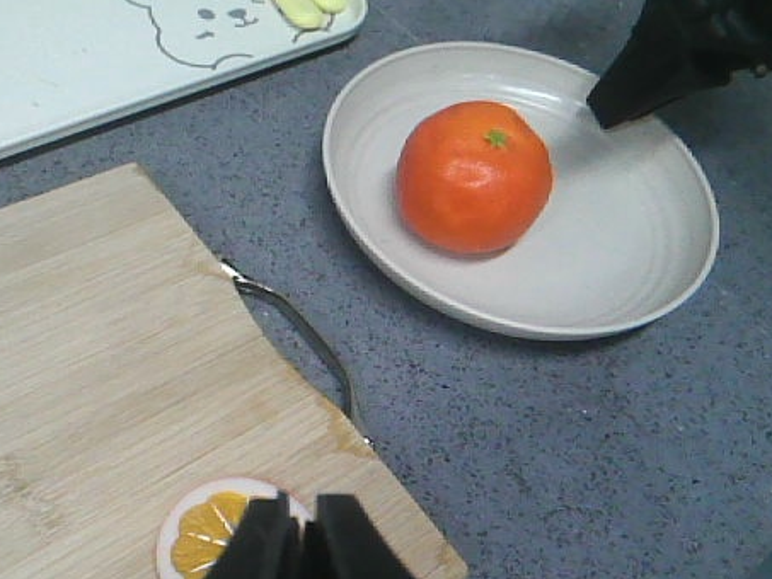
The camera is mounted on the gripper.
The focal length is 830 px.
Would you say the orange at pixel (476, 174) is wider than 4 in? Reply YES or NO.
NO.
